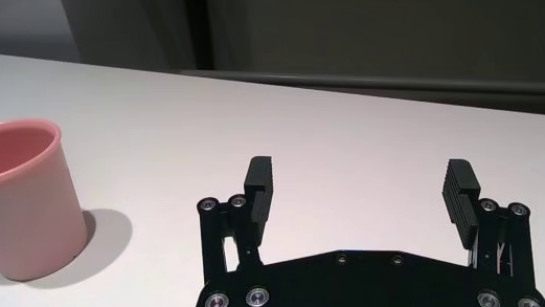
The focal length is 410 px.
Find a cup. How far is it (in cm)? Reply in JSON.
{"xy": [29, 199], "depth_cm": 23.5}
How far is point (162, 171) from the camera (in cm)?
35.9
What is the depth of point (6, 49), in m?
0.643
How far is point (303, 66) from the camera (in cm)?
99.6
